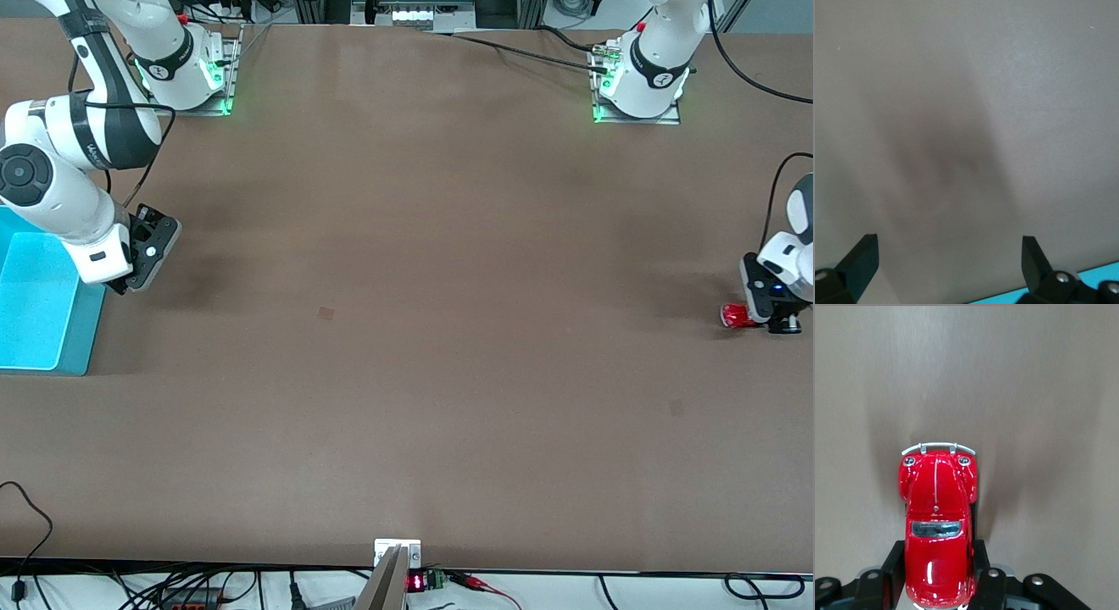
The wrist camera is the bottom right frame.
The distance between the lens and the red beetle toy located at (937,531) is 0.128 m.
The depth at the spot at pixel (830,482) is 0.153 m.
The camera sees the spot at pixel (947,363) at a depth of 0.140 m.
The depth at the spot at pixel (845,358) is 0.139 m.
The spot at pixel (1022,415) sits 0.147 m from the camera.
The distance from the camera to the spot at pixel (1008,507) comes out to 0.158 m.
